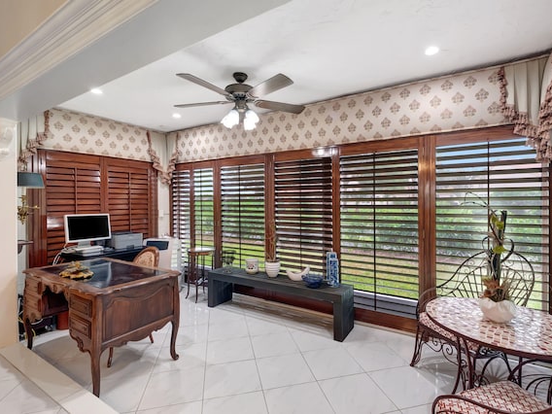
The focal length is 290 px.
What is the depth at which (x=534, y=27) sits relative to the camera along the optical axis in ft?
6.58

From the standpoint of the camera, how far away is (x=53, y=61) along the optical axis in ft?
4.70

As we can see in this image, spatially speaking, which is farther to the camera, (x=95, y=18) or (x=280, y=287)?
(x=280, y=287)

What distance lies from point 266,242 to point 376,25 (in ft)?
8.64

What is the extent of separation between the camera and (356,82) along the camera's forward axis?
2.98 meters

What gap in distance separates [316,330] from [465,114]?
106 inches

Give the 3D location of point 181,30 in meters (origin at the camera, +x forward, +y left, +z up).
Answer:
(1.15, 0.37, 0.70)

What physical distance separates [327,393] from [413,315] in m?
1.40

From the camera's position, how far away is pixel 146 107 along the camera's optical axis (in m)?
3.78

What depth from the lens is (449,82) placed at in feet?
9.05

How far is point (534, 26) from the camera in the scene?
78.5 inches

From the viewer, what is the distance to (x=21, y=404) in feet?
6.17

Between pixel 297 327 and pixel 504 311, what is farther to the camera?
pixel 297 327

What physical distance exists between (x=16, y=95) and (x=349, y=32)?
7.56 ft

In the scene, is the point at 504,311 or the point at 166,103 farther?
the point at 166,103

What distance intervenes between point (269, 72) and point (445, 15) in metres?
1.47

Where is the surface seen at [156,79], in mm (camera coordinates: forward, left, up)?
(2917, 1184, 1276)

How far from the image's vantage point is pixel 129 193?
4687 millimetres

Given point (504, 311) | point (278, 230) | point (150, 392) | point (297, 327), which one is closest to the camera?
point (504, 311)

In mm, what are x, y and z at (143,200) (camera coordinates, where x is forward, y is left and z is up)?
(4877, 2204, 104)

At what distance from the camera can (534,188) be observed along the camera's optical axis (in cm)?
240

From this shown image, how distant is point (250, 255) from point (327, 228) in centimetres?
129

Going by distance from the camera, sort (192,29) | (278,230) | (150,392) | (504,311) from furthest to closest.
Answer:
(278,230) → (150,392) → (504,311) → (192,29)
